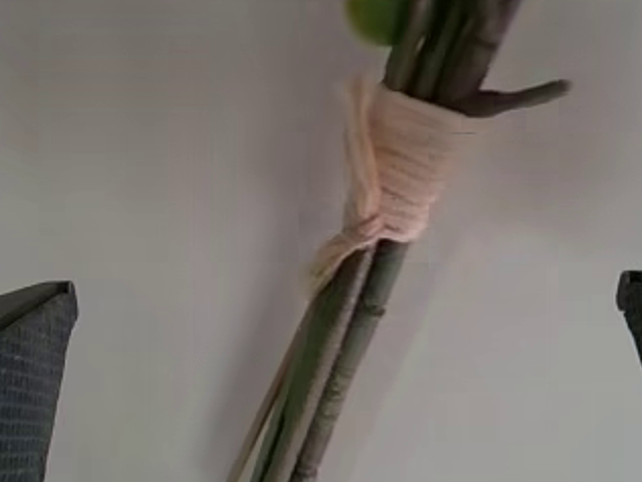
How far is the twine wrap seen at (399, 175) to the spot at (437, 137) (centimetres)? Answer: 0.7 centimetres
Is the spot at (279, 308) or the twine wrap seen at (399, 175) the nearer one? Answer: the twine wrap seen at (399, 175)
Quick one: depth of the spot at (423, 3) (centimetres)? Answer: 9.7 centimetres
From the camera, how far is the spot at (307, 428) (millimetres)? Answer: 129 millimetres
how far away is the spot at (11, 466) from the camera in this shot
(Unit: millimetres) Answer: 80 millimetres
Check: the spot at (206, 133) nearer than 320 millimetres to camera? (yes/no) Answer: yes
